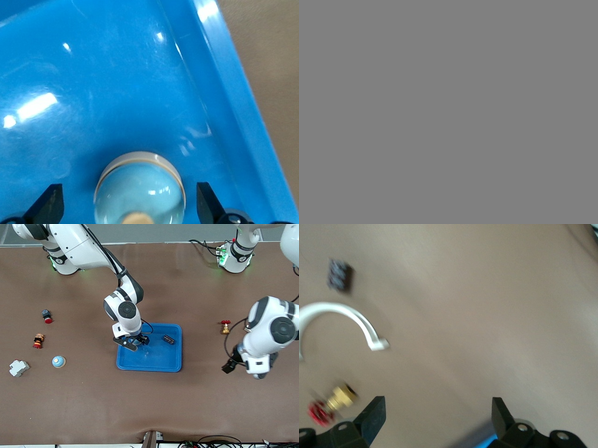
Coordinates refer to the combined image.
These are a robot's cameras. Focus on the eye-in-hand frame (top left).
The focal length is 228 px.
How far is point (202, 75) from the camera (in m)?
0.146
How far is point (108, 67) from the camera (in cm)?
15.7
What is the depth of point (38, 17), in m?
0.153
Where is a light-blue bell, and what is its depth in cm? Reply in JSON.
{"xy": [139, 197], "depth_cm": 13.3}
